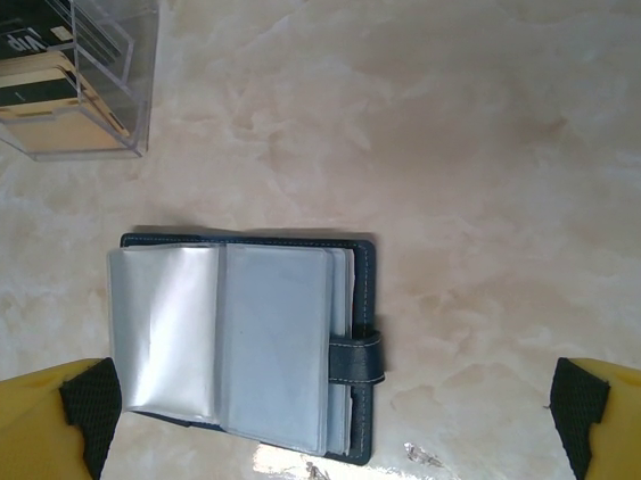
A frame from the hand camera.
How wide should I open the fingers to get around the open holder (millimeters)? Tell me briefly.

About 102 mm, judging by the image.

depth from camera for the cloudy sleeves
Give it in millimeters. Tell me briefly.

It's roughly 244 mm from the lens.

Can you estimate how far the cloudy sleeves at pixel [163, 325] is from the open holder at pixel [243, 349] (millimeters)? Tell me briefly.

Around 51 mm.

